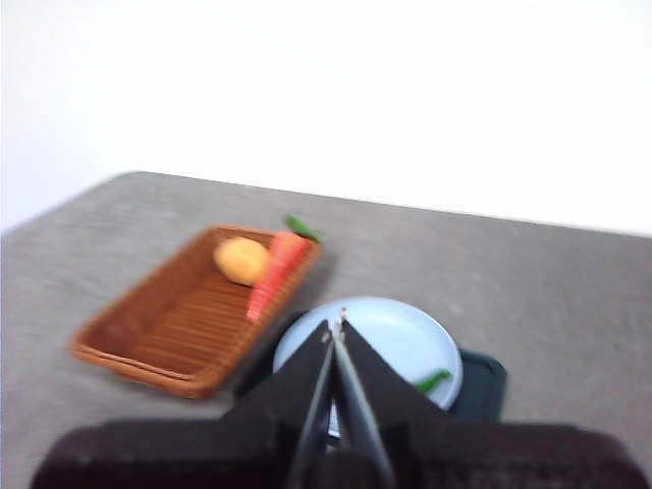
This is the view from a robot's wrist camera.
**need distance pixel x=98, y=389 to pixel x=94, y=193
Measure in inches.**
Somewhere around 23.1 in.

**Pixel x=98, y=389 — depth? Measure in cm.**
About 51.8 cm.

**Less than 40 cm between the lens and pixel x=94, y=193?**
no

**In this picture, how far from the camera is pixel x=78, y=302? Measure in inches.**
Around 25.9 in.

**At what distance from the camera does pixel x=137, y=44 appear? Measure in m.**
Approximately 0.877 m.

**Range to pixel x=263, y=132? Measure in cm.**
Pixel x=263, y=132 sits about 88.0 cm away.

